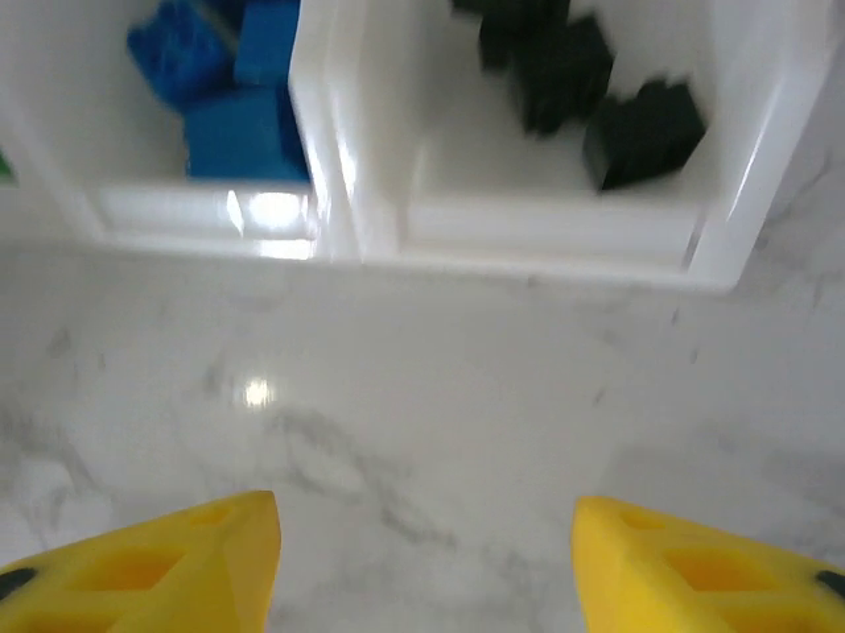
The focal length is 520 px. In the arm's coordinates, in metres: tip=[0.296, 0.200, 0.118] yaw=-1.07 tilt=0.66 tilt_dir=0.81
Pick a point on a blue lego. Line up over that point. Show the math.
Blue lego: at (242, 135)
Going straight down, the gripper lands at: (491, 469)
Offset right in the picture ≈ -0.086 m
Offset up in the picture ≈ 0.124 m
Picture right, in the arm's axes = (cos(yaw), sin(yaw)) = (cos(-1.07), sin(-1.07)) = (0.480, -0.877)
Picture up, in the arm's axes = (-sin(yaw), cos(yaw)) = (0.877, 0.480)
Move = offset right × picture right + offset up × picture up = -0.086 × (0.480, -0.877) + 0.124 × (0.877, 0.480) = (0.067, 0.135) m
Goal = tip + move = (0.296, 0.200) + (0.067, 0.135) = (0.363, 0.335) m
Distance to move = √(0.067² + 0.135²) = 0.151 m
Lined up before moving (within 0.02 m)? 0.151 ≥ 0.02, so no
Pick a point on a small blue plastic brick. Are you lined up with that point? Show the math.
Small blue plastic brick: at (186, 62)
Going straight down, the gripper lands at: (491, 469)
Offset right in the picture ≈ -0.107 m
Offset up in the picture ≈ 0.152 m
Picture right, in the arm's axes = (cos(yaw), sin(yaw)) = (cos(-1.07), sin(-1.07)) = (0.480, -0.877)
Picture up, in the arm's axes = (-sin(yaw), cos(yaw)) = (0.877, 0.480)
Move = offset right × picture right + offset up × picture up = -0.107 × (0.480, -0.877) + 0.152 × (0.877, 0.480) = (0.082, 0.167) m
Goal = tip + move = (0.296, 0.200) + (0.082, 0.167) = (0.378, 0.367) m
Distance to move = √(0.082² + 0.167²) = 0.186 m
Lined up (within 0.02 m)? 0.186 ≥ 0.02, so no
